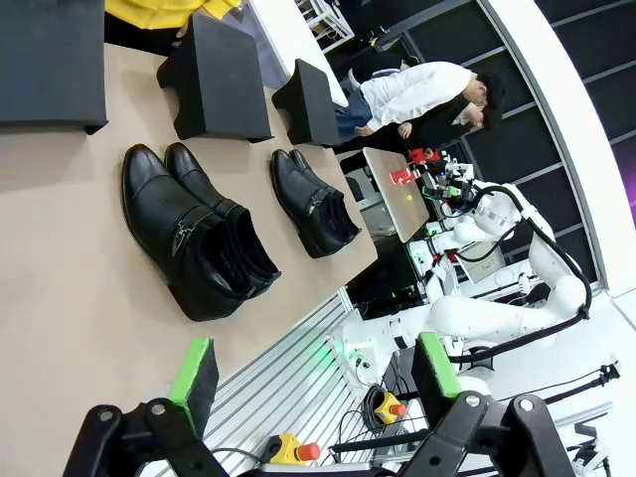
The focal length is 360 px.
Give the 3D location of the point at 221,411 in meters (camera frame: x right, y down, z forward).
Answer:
(-0.181, 0.315, 0.611)

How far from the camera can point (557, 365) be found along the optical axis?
9.167ft

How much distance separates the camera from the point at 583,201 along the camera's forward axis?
11.334 ft

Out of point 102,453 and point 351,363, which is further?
point 351,363

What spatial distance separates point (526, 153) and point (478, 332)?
3.876 meters

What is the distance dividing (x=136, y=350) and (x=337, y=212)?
0.557 metres

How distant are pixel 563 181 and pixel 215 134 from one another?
4.416m

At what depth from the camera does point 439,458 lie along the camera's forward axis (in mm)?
75

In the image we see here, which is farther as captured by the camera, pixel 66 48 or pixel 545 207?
pixel 545 207

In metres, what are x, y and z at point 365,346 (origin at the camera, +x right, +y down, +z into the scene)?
(0.140, 0.300, 1.023)

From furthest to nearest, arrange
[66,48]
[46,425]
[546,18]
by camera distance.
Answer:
[546,18] → [66,48] → [46,425]

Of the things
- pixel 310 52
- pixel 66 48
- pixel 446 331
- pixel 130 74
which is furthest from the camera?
pixel 310 52

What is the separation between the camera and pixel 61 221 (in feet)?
1.148

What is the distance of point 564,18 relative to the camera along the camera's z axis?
2.954m

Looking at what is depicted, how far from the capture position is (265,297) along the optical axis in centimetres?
63.5

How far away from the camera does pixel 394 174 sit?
2306 millimetres

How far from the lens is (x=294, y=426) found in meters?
0.759

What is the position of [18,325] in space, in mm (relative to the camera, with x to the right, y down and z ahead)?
(-301, 82, 267)

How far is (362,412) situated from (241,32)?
107.0 cm

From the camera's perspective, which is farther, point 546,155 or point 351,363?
point 546,155

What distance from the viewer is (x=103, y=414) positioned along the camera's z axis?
0.289 feet

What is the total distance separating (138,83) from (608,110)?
15.374 feet

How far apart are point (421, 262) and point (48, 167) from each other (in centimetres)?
206.8
